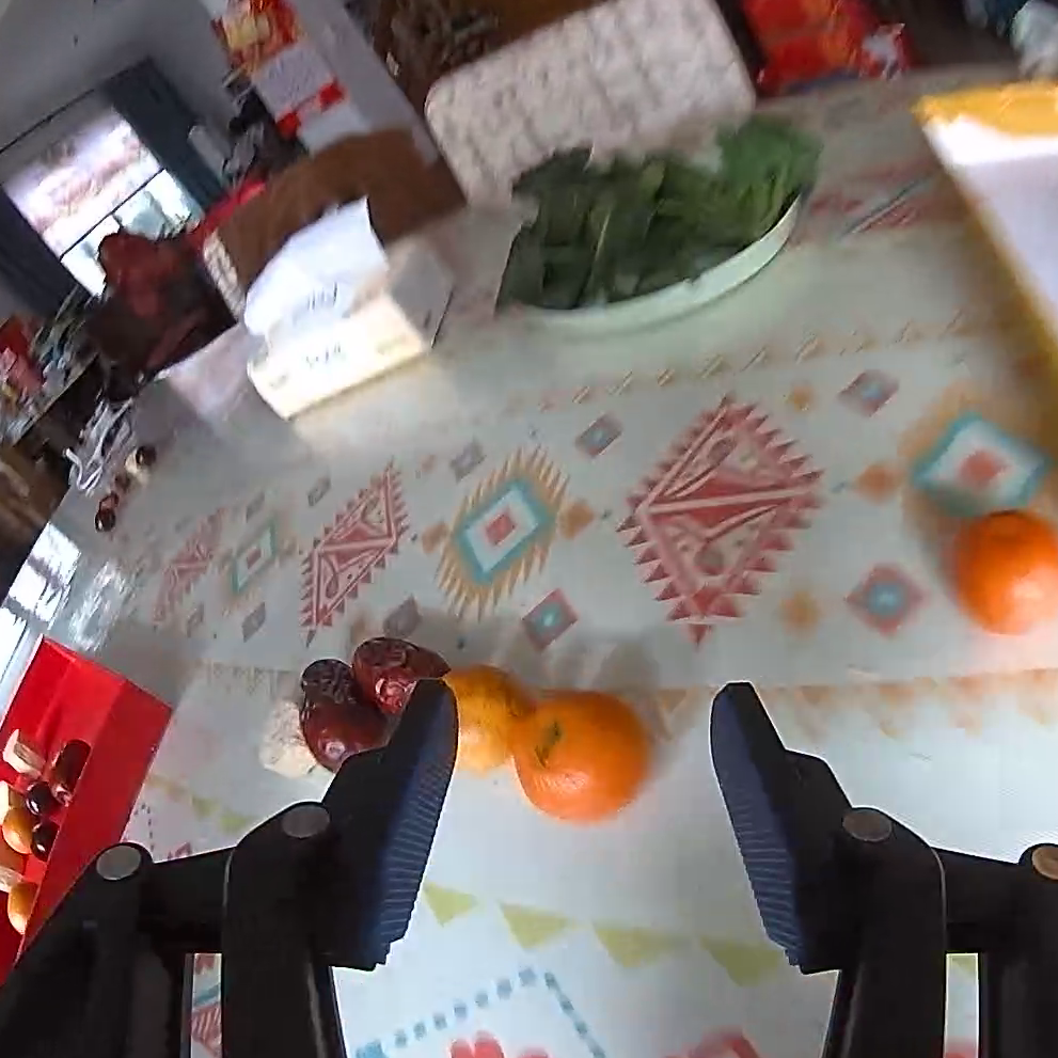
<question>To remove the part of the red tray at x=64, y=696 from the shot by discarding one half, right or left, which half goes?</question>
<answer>Left</answer>
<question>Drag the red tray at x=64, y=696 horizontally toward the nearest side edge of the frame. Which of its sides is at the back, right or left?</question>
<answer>Right</answer>
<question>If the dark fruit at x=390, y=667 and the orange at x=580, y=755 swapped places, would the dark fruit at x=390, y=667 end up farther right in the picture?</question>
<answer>Yes</answer>
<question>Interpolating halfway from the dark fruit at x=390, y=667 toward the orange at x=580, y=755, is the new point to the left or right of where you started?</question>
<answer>Right</answer>
